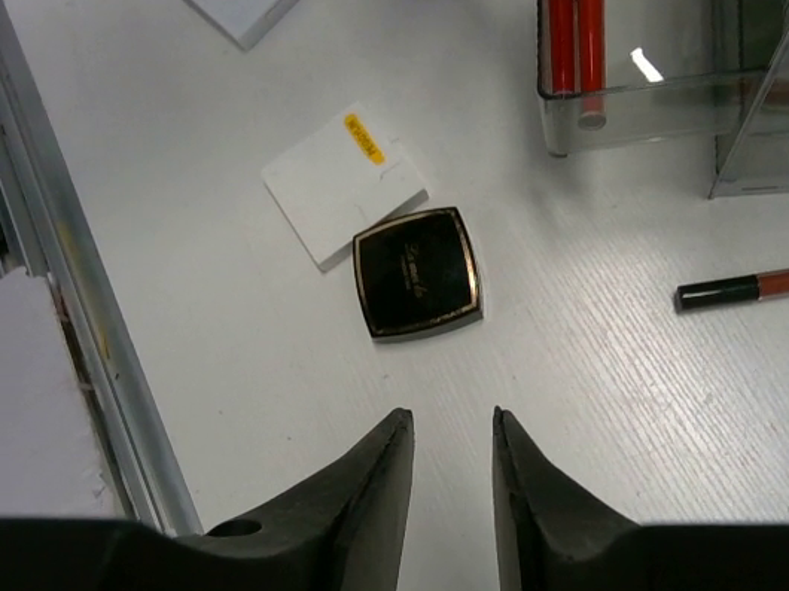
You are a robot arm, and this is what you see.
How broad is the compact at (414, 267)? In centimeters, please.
6.6

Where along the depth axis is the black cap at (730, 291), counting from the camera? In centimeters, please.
29.5

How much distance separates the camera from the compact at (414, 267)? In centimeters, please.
31.6

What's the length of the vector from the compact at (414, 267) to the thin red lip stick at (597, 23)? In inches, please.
5.8

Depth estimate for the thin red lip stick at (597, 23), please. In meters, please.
0.263

